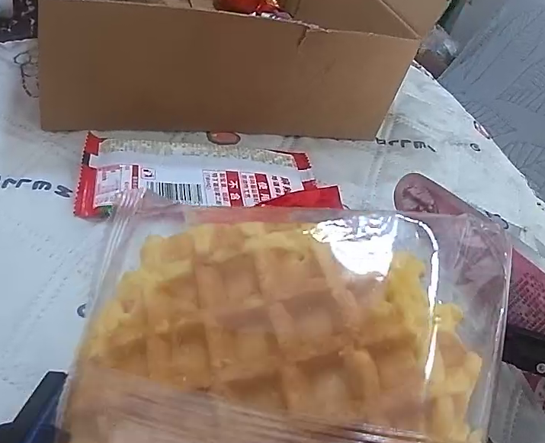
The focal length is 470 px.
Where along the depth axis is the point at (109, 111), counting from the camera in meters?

approximately 0.256 metres

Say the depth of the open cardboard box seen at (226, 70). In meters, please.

approximately 0.254 metres

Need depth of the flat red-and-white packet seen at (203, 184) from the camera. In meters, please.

approximately 0.250 metres

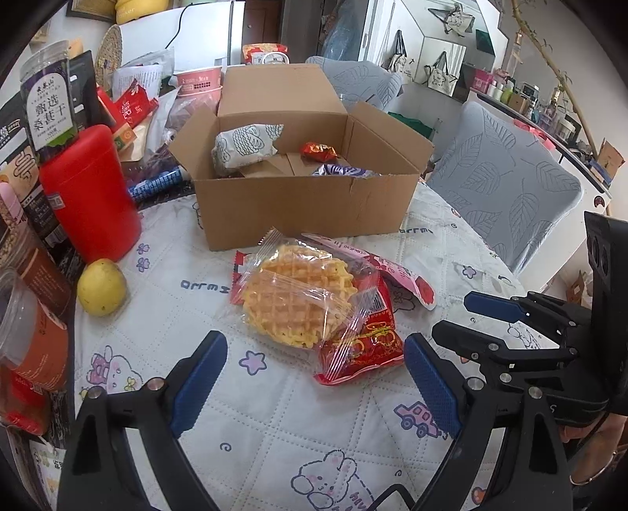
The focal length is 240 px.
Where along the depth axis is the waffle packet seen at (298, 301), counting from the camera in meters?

approximately 0.172 metres

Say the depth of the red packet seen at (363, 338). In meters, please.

approximately 0.173 metres

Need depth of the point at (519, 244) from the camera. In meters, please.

approximately 0.464 metres

